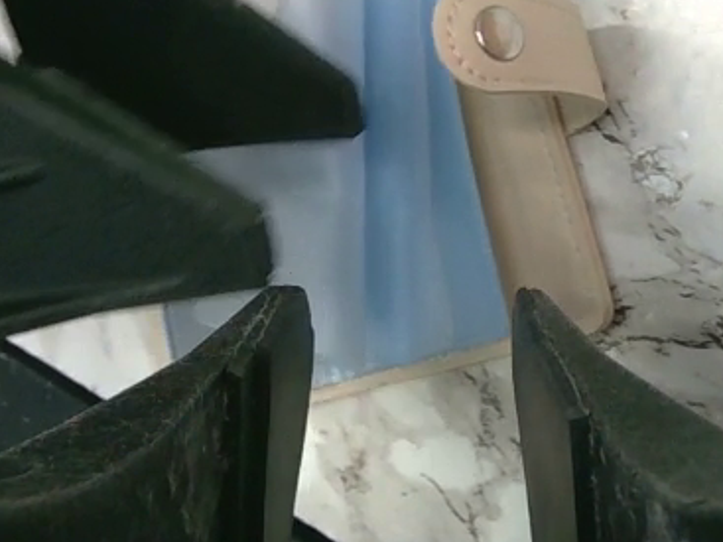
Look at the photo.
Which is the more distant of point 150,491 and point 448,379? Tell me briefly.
Point 448,379 is the farther one.
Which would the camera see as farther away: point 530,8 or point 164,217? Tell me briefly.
The farther one is point 530,8.
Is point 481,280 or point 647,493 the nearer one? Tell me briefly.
Point 647,493, I think.
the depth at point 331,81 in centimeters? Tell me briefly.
Point 331,81 sits about 18.0 cm away.
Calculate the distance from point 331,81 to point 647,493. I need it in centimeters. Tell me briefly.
Somewhere around 13.3 cm.
